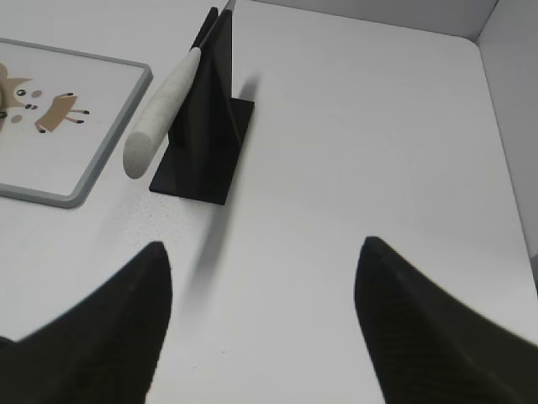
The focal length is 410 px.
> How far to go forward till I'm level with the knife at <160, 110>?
17.6 cm.
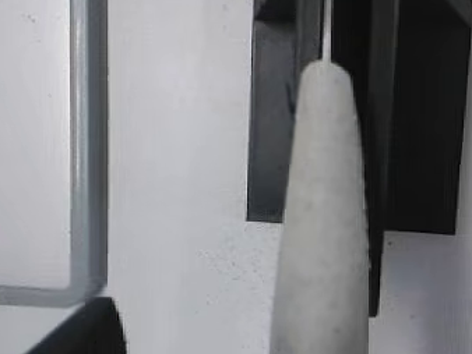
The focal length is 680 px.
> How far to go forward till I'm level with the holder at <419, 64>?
14.1 cm.
